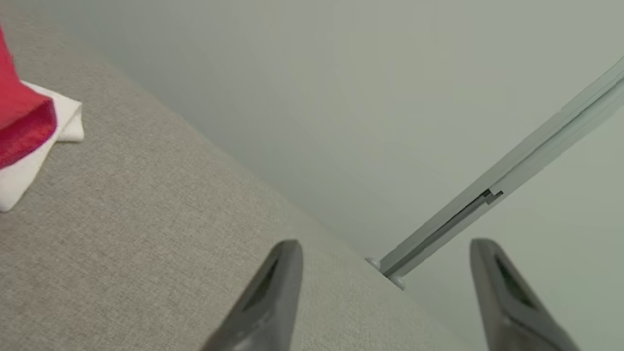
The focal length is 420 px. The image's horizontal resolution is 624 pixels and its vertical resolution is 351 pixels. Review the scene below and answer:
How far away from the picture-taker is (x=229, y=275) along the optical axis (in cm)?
30.6

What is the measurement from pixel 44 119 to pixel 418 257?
0.699 m

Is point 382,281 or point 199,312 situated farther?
point 382,281

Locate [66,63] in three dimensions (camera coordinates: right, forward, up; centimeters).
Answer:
(-19.4, 38.0, 8.9)

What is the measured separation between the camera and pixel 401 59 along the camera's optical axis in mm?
625

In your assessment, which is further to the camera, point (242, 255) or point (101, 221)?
point (242, 255)

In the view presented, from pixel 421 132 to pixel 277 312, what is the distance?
0.619 metres

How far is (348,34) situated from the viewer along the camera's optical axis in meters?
0.619

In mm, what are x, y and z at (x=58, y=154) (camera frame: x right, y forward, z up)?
(-152, 289, 12)

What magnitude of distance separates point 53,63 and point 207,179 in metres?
0.144

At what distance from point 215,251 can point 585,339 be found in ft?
2.833

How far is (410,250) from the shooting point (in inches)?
30.62

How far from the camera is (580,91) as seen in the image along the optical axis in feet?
2.011

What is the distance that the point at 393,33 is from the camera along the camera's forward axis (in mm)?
610

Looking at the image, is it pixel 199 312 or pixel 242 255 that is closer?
pixel 199 312

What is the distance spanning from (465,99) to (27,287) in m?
0.587

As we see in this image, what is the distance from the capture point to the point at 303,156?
712mm

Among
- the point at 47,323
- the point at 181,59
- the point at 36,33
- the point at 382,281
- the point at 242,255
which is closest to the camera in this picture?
the point at 47,323

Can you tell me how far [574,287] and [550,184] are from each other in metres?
0.241

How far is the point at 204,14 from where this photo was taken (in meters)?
0.632

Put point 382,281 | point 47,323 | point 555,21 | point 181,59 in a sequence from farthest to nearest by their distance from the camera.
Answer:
point 181,59
point 555,21
point 382,281
point 47,323

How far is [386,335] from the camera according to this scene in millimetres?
380

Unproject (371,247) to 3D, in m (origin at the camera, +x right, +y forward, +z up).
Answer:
(0.110, 0.778, -0.135)
